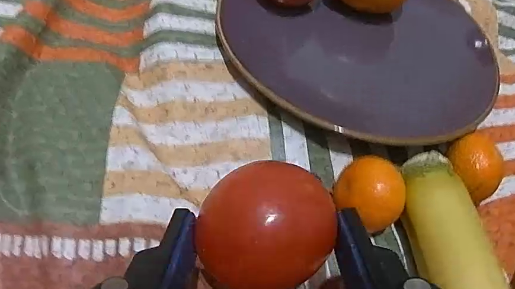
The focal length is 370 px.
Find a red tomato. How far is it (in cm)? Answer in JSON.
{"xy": [265, 230], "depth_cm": 9.6}
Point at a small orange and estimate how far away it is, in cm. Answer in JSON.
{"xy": [370, 185], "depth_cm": 14.4}
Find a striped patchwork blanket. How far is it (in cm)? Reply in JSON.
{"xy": [44, 94], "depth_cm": 16.9}
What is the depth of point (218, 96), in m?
0.19
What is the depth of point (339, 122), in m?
0.17
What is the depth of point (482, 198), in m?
0.17
